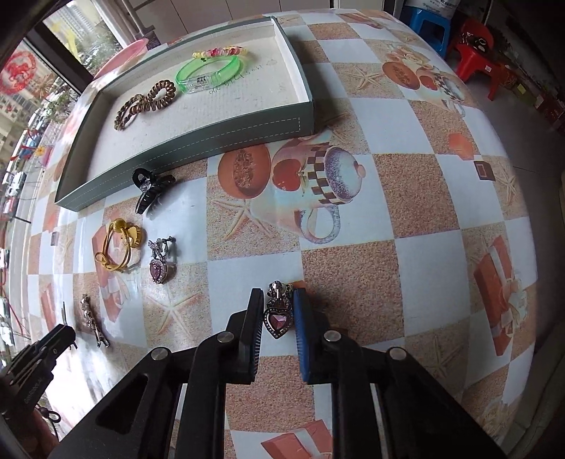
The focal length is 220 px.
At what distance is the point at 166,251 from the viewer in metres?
0.15

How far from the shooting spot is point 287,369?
0.12 meters

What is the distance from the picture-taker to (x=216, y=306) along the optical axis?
137mm

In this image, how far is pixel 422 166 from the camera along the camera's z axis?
136 mm

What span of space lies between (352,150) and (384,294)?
0.344ft

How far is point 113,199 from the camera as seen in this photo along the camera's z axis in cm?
17.3

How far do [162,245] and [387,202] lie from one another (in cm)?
16.3

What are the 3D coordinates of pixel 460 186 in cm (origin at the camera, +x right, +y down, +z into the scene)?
(15.1, -4.5, 12.7)

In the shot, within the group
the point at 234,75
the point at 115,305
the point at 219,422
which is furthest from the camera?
the point at 234,75

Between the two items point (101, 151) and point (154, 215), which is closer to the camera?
point (154, 215)

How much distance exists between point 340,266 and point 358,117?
12.6cm

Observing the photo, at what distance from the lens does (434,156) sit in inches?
5.34

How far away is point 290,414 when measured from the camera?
0.12 meters

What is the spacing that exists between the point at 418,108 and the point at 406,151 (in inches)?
2.51

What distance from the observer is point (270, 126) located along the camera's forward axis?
13.8 centimetres

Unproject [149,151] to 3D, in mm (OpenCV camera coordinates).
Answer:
(-96, -68, 134)

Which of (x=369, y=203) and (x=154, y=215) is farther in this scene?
(x=154, y=215)

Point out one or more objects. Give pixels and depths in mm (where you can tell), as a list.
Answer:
- table (406, 246): 127 mm
- braided brown band (125, 112)
- dark heart pendant (279, 317): 122 mm
- blue stool (429, 25)
- bronze coil tie (158, 95)
- green clear bangle (212, 72)
